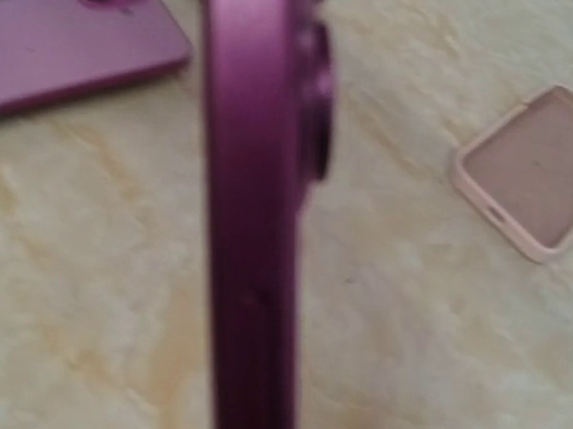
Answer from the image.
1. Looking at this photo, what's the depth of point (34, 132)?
From where the picture was taken, point (34, 132) is about 277 mm away.
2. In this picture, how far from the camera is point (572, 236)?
The camera is separated from point (572, 236) by 336 mm.
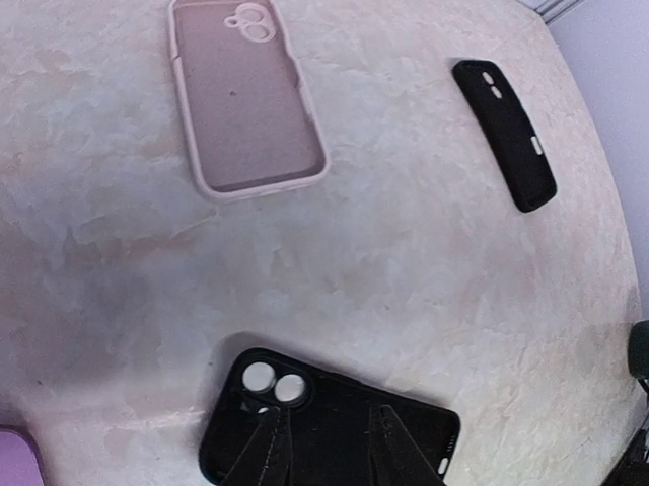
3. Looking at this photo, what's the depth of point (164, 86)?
From where the picture was taken, point (164, 86) is about 181 mm away.
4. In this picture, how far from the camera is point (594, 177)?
The camera is separated from point (594, 177) by 385 mm.
